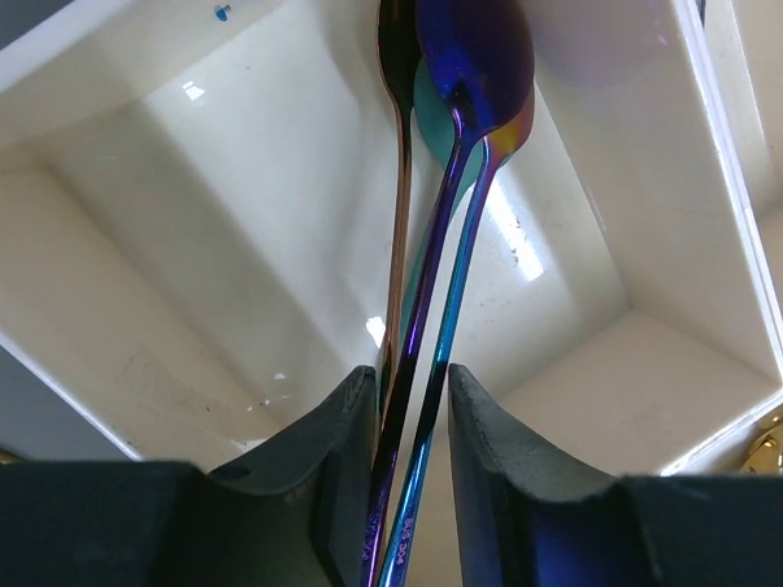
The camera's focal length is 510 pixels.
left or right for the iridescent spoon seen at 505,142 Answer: right
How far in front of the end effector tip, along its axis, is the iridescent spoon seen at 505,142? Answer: 4.4 cm
